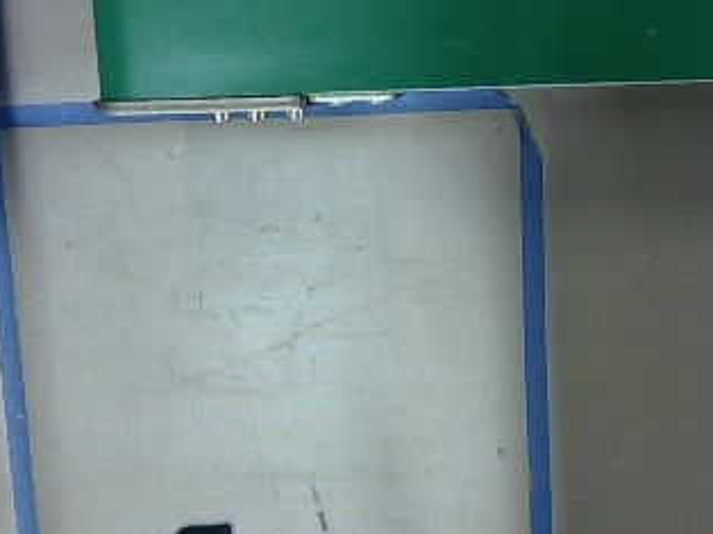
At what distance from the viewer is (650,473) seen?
48.6 centimetres

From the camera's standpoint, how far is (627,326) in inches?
18.54

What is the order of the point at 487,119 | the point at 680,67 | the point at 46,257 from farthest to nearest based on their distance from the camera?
1. the point at 46,257
2. the point at 487,119
3. the point at 680,67

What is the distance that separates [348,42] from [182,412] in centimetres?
20.5

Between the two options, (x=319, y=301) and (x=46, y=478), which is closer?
(x=319, y=301)

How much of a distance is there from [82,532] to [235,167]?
7.45 inches

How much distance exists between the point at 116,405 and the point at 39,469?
4.8cm

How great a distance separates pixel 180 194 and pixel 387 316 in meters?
0.11

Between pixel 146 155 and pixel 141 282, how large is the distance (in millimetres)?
58

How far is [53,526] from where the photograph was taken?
1.725 feet

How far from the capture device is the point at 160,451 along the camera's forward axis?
511mm

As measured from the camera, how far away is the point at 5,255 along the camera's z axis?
19.57 inches

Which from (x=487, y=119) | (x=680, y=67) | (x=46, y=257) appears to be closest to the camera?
(x=680, y=67)

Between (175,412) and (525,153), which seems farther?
(175,412)

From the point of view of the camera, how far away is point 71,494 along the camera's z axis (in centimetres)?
52.1

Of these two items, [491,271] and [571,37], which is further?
[491,271]

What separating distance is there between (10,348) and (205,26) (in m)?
0.20

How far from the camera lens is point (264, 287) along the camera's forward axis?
487mm

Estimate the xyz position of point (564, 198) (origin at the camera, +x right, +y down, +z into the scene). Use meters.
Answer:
(0.092, -0.030, 0.460)

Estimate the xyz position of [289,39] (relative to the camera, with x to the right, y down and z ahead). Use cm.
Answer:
(-2.5, -8.4, 38.9)

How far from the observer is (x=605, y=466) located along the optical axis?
488 mm

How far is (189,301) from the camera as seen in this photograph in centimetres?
49.2

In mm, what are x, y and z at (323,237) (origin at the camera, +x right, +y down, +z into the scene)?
(-14, -13, 478)
